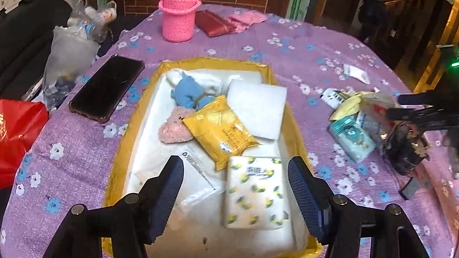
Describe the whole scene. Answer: A table covered with a purple floral cloth holds a shallow white box with yellow edges, containing a yellow packet, a lemon-patterned pack, a plain white item and some soft blue and pink items. A black phone lies to the left, a pink basket stands behind the box, and assorted small items are piled on the right. Two black gripper fingers reach in from the bottom of the view.
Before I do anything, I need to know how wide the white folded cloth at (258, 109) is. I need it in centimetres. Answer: 7.1
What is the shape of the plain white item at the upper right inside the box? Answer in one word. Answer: Square
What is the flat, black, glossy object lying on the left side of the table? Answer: A phone
